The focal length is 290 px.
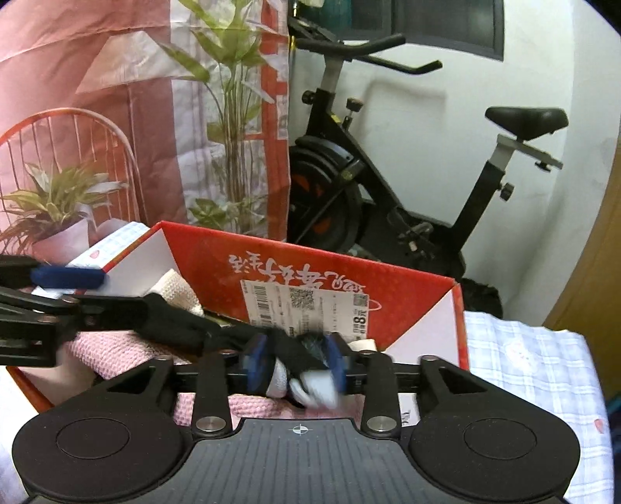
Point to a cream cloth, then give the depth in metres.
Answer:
(175, 287), 0.278 metres

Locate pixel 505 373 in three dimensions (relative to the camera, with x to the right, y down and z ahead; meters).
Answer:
(0.262, 0.127, 0.275)

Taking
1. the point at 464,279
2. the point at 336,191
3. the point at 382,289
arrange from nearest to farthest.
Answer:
1. the point at 382,289
2. the point at 336,191
3. the point at 464,279

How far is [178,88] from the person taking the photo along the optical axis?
1.755 feet

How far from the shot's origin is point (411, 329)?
0.829 feet

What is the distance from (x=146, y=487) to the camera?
0.035m

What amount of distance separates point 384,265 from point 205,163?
627mm

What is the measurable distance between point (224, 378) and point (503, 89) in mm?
1150

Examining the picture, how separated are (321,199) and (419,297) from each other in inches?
32.65

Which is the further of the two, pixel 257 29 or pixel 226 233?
pixel 257 29

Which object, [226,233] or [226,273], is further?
[226,273]

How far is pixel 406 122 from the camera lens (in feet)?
3.132

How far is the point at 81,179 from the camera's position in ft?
1.488

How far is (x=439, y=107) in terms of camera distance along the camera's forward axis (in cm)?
84.6

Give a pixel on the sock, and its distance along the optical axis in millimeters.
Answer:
[183,330], 198 millimeters

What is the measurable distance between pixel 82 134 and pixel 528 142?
3.565 feet

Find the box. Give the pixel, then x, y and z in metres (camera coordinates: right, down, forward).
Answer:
(217, 252), at (-0.079, -0.019, 0.286)

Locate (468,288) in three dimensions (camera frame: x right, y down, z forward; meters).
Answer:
(0.693, 0.068, 1.014)

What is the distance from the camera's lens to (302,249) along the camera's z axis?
0.252 m

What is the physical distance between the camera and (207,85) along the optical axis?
23.13 inches
